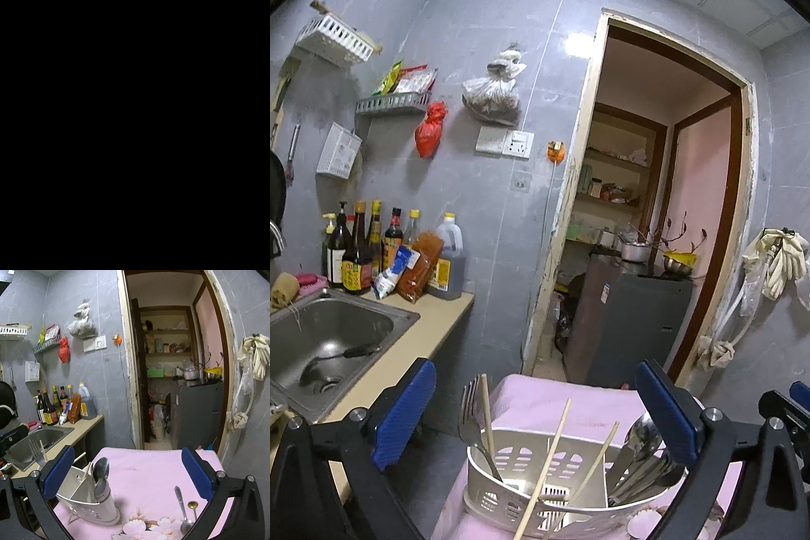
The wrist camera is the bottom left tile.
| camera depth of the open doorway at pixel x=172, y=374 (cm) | 190.6 |
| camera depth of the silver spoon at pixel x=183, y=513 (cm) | 20.5 |
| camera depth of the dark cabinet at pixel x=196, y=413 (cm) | 113.2 |
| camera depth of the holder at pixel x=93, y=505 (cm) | 14.7 |
